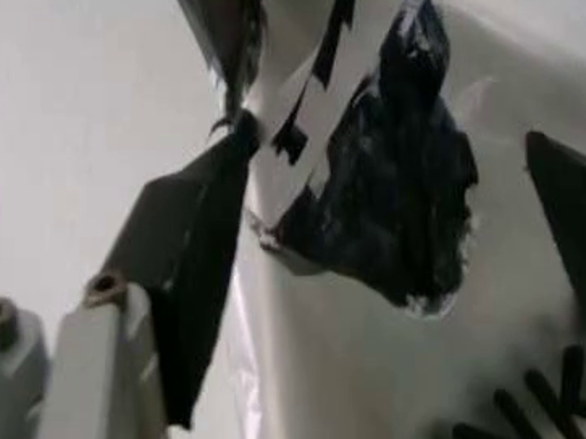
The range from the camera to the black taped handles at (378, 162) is 13 cm.
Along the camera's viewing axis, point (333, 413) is 17 cm out.
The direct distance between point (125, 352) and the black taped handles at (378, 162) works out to 7 cm.
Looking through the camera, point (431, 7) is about 12 cm away.
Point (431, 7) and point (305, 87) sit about 4 cm from each other.
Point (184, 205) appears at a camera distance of 10 cm.
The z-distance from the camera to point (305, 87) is 14 cm.
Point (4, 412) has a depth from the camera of 9 cm.
